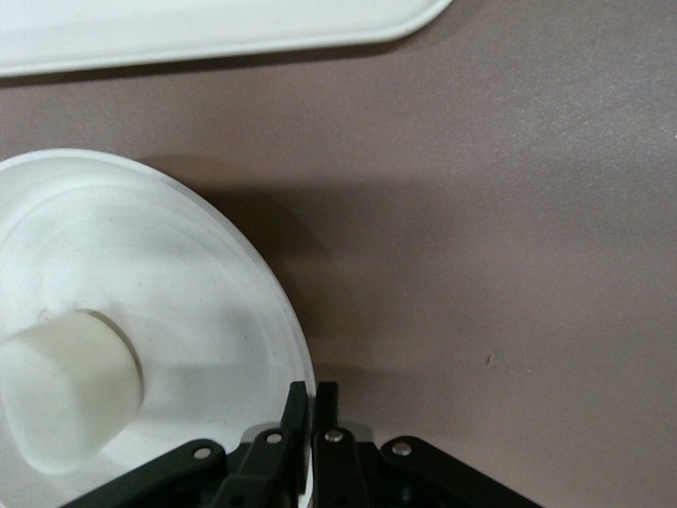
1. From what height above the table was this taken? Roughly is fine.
The camera is at 159 millimetres.
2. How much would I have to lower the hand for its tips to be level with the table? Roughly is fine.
The tips are 17 millimetres up.
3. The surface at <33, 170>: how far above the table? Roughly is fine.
Its height is 22 millimetres.
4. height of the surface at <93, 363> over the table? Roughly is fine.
It's 25 millimetres up.
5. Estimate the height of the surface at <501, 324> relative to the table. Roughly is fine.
Its height is 0 millimetres.
